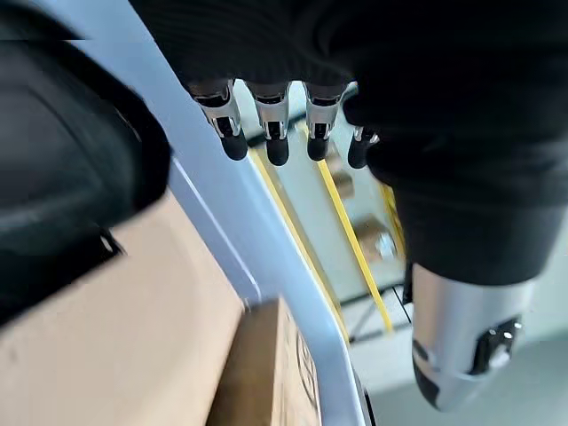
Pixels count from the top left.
When the spot at column 45, row 68 and the spot at column 445, row 280 are compared by distance to the camera, the closer is the spot at column 445, row 280.
The depth of the spot at column 422, row 243 is 0.068m.
The distance between the lens and the spot at column 74, row 14 is 0.224m.
From where the picture was taken, the spot at column 462, row 303 is about 0.068m away.
Seen from the camera, the spot at column 474, row 318 lies at a depth of 0.069m.
The spot at column 87, row 99 lies at roughly 0.192m from the camera.
